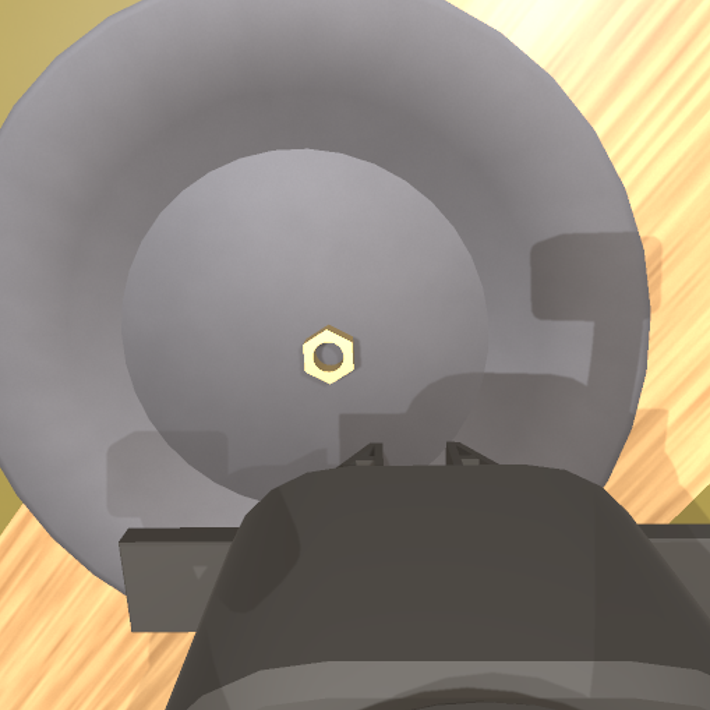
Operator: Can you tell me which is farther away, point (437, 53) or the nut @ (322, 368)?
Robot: The nut @ (322, 368).
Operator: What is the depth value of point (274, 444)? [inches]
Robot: 10.1 inches.
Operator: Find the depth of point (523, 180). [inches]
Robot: 8.4 inches.
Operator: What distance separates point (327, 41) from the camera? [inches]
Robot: 8.0 inches.
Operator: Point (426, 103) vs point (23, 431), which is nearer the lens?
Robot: Point (426, 103).
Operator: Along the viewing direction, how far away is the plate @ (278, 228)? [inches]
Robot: 9.1 inches.
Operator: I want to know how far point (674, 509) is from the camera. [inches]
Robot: 10.2 inches.
